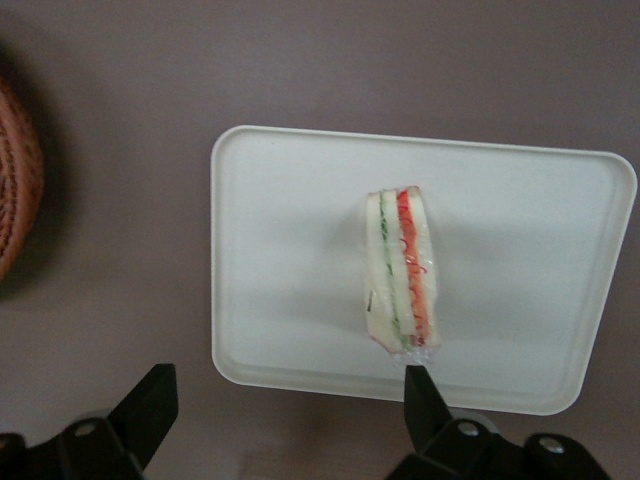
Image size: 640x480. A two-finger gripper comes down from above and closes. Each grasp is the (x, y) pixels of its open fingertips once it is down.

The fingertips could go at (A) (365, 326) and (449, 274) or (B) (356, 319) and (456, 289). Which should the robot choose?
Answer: B

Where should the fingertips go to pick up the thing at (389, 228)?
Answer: [[357, 305], [456, 297]]

